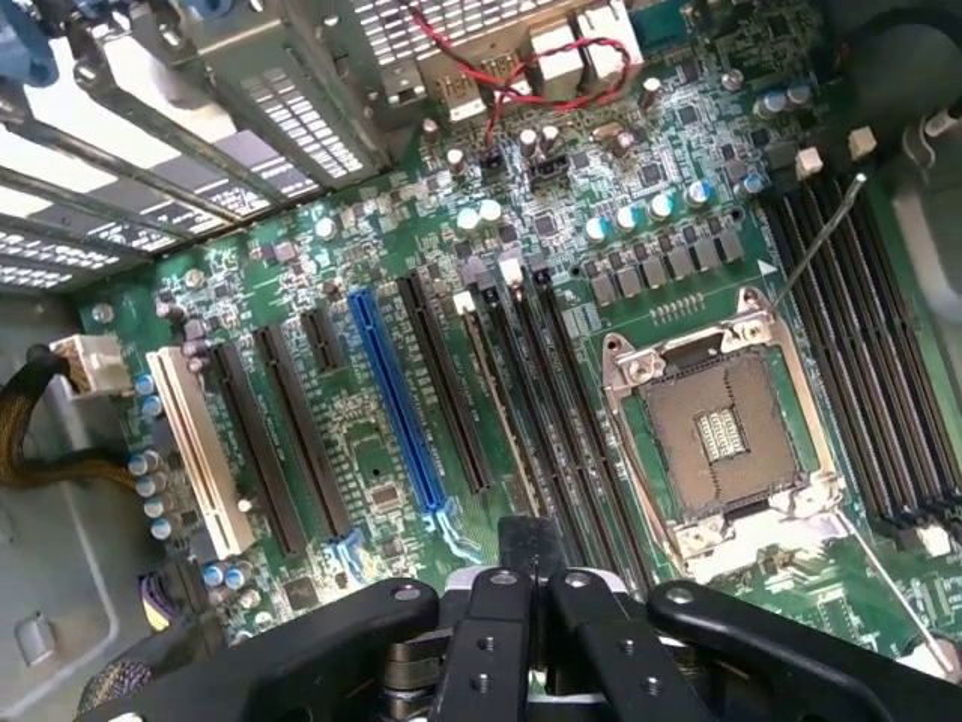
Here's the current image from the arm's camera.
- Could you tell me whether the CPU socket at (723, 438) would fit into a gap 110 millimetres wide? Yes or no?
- yes
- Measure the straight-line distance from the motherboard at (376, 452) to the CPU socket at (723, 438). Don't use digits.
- one hundred thirty-eight millimetres
